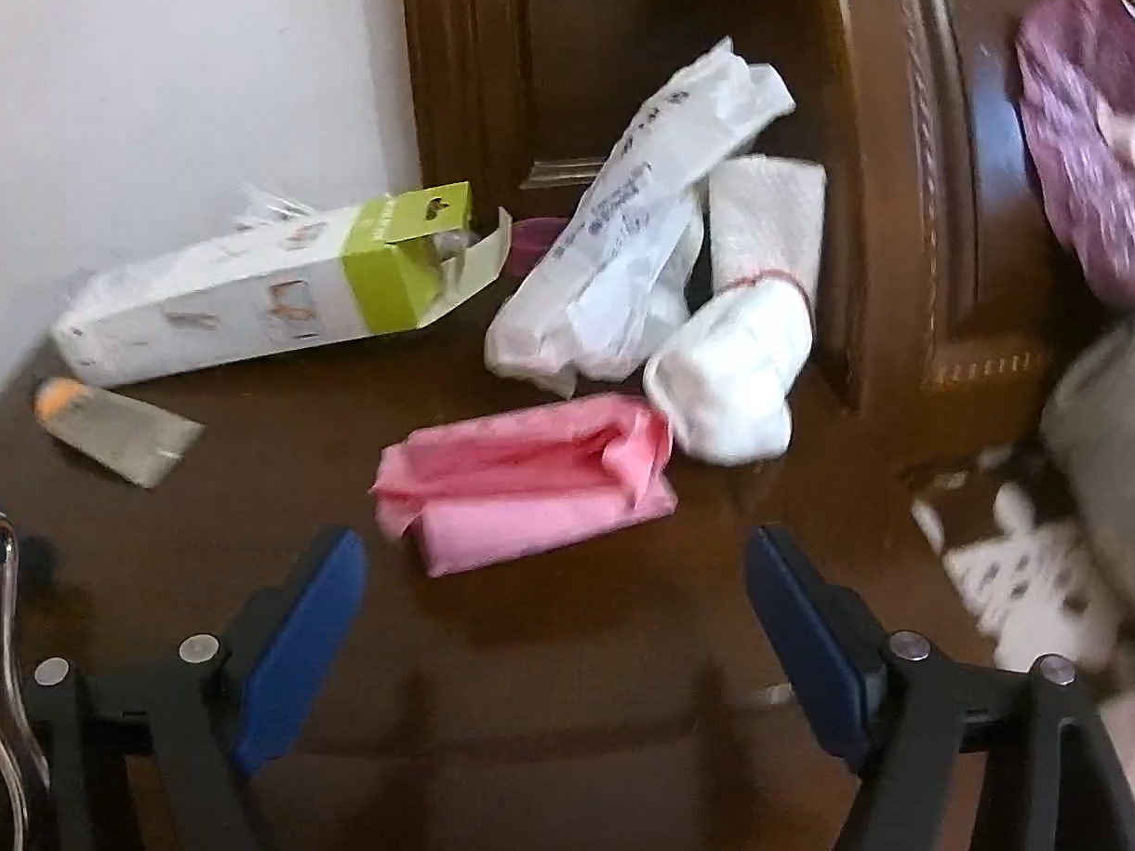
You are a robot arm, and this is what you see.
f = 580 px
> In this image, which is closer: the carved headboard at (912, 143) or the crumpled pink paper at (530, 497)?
the crumpled pink paper
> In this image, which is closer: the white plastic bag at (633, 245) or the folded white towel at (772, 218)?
the white plastic bag
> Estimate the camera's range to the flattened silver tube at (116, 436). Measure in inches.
7.4 in
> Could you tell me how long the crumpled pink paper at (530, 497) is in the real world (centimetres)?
7.8 cm
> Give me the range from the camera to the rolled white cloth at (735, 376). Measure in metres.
0.168 m
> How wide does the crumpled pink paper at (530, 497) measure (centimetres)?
3.6 cm
